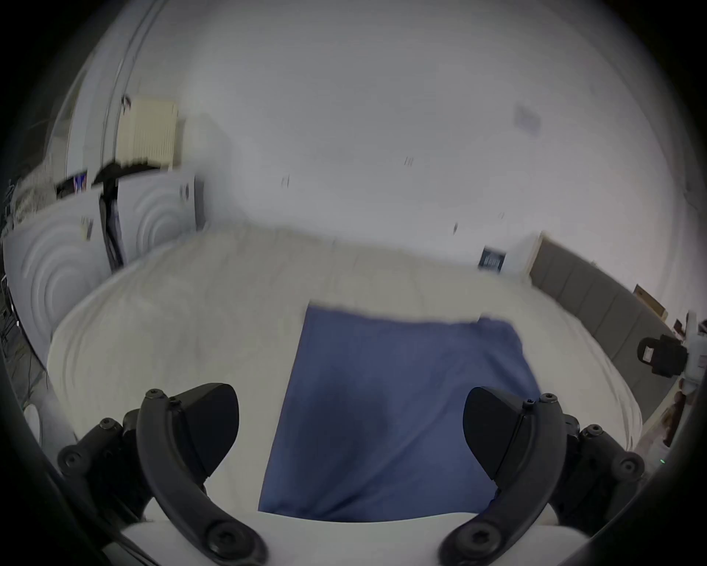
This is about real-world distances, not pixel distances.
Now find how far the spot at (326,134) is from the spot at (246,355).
106.6 cm
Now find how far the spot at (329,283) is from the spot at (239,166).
98.5 cm
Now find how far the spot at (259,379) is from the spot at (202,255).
61.5 cm
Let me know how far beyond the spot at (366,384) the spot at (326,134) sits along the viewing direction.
53.8 cm
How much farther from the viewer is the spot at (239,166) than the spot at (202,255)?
32.7 cm
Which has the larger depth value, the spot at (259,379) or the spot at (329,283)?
the spot at (329,283)
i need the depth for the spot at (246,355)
36.4 cm
